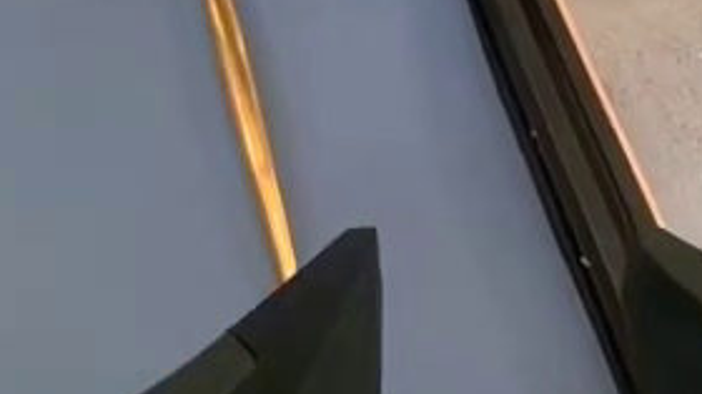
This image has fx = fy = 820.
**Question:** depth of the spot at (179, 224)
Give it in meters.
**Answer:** Approx. 0.203 m.

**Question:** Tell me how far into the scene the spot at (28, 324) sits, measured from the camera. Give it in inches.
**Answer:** Approx. 7.4 in.

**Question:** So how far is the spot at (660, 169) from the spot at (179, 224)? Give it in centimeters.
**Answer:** Approx. 135.1 cm.

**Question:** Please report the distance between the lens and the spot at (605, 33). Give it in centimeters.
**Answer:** Approx. 154.7 cm.

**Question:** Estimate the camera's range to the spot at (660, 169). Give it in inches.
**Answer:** Approx. 55.7 in.

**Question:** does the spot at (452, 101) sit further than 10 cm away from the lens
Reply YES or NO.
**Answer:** YES.

